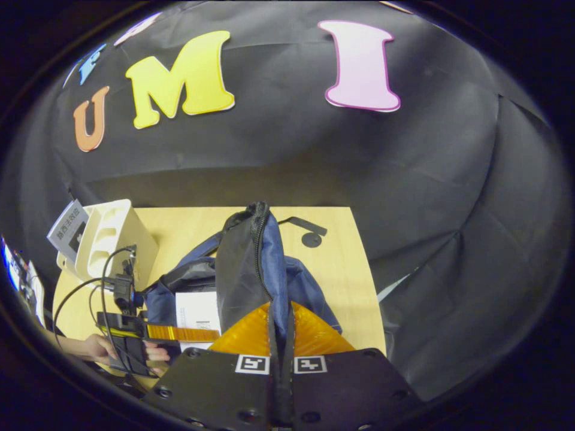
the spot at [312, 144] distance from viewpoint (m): 0.467
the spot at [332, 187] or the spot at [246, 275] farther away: spot at [332, 187]
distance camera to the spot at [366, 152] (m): 0.472
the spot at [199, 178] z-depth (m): 0.555
